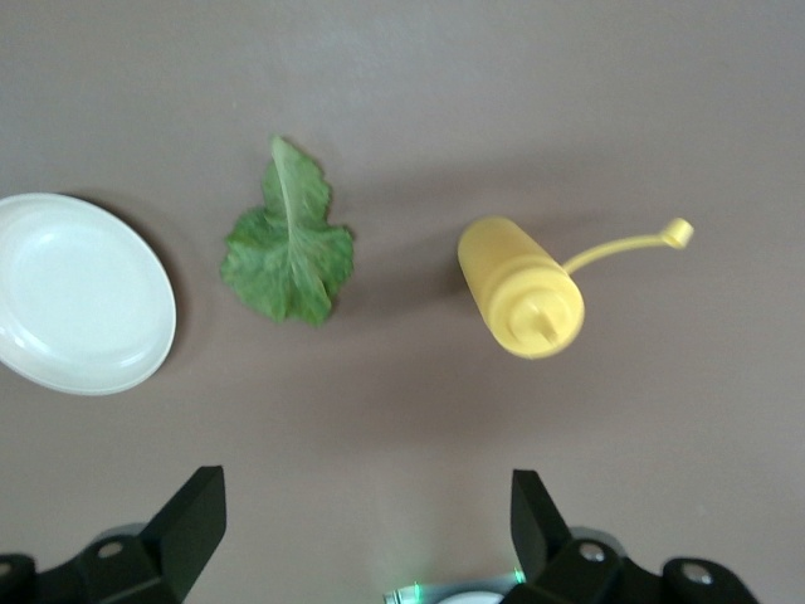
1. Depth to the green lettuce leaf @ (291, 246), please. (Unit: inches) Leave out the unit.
17.4
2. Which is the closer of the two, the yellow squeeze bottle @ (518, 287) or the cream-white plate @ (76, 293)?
yellow squeeze bottle
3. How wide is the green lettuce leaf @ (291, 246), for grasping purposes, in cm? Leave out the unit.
11.0
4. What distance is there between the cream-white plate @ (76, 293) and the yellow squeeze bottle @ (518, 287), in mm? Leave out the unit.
424
